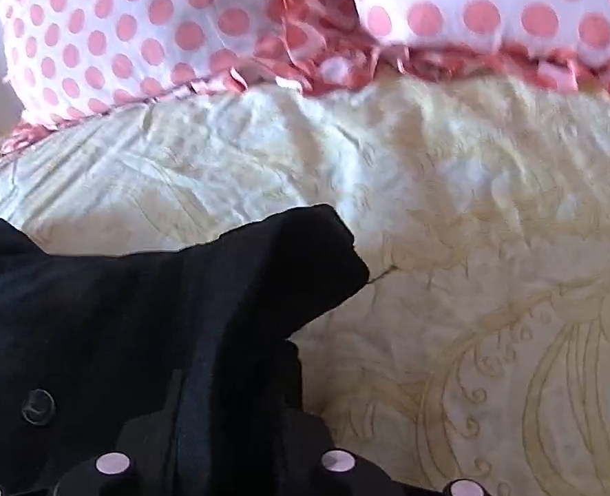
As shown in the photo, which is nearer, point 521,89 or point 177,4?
point 521,89

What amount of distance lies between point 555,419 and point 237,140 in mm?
255

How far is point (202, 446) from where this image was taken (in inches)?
3.36

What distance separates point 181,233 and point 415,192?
0.127m

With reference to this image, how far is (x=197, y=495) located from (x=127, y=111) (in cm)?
43.0

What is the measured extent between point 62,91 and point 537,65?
48.7 cm

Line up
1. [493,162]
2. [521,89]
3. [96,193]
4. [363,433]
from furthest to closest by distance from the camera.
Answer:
[96,193] > [521,89] > [493,162] > [363,433]

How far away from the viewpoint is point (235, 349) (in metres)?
0.109

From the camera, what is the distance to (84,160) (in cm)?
35.7

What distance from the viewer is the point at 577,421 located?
0.110 m

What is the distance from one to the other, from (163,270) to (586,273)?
0.583 ft

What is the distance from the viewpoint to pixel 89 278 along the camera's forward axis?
179 mm

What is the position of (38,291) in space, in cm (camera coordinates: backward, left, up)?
(-18.3, 13.2, -2.1)

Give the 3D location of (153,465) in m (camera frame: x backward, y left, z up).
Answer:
(-0.074, 0.029, -0.044)

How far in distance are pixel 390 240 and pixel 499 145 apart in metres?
0.094

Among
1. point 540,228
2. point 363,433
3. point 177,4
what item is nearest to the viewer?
point 363,433

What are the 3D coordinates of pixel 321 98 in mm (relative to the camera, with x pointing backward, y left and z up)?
(-299, -15, 109)

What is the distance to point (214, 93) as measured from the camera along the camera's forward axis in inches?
14.39

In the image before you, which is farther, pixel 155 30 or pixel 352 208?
pixel 155 30

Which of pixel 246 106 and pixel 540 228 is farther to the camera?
pixel 246 106

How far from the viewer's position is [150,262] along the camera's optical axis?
0.585ft

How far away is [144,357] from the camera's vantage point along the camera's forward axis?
15.1 cm

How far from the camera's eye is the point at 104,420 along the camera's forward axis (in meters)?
0.137
